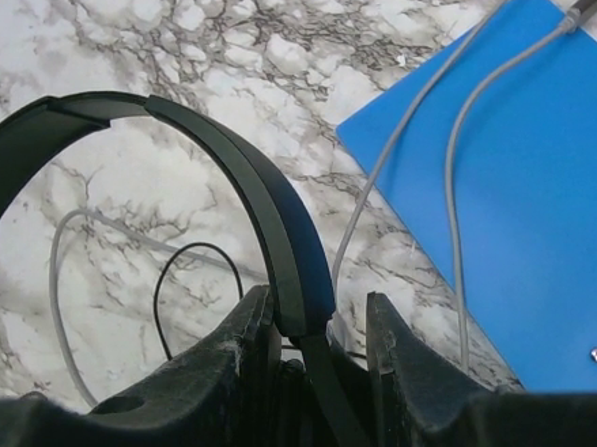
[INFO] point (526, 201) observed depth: 29 centimeters.
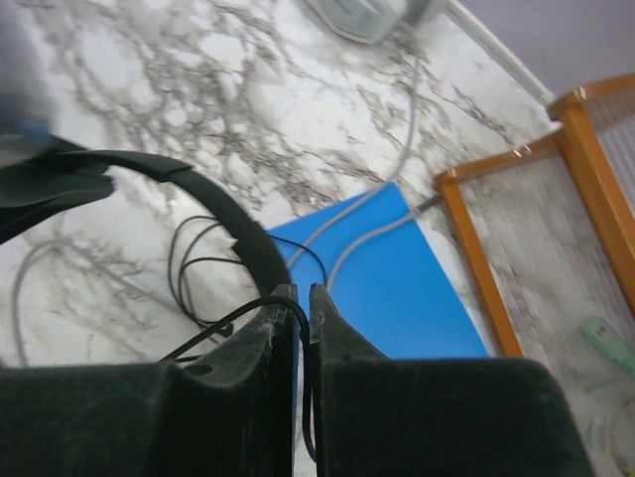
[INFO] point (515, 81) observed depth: 49 centimeters.
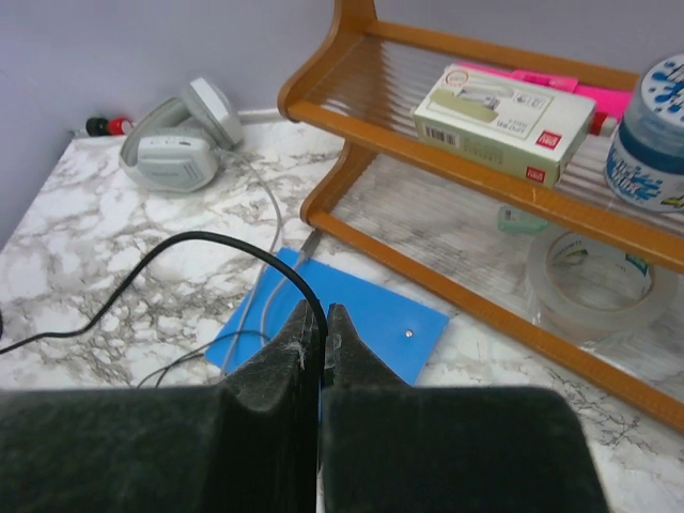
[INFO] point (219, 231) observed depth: 57 centimeters.
